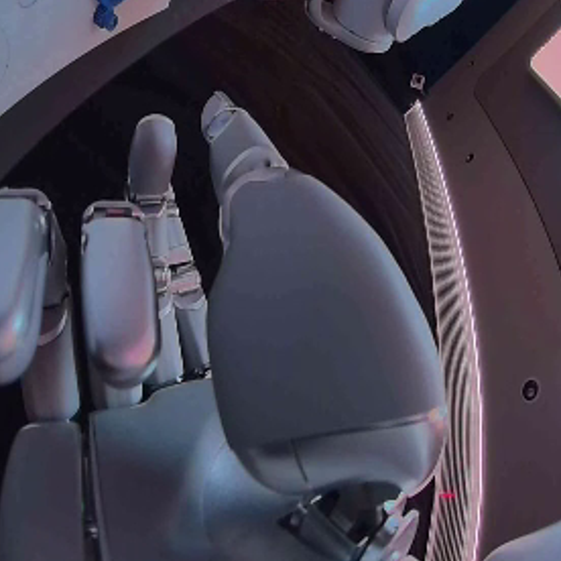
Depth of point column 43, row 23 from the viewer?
about 11.9 centimeters
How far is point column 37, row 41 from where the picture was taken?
about 12.5 centimeters
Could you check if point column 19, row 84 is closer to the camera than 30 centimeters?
yes
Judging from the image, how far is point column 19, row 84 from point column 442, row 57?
about 340.3 centimeters
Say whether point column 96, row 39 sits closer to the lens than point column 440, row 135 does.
yes
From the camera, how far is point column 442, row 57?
about 229.3 centimeters
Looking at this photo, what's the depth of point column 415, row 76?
about 233.5 centimeters
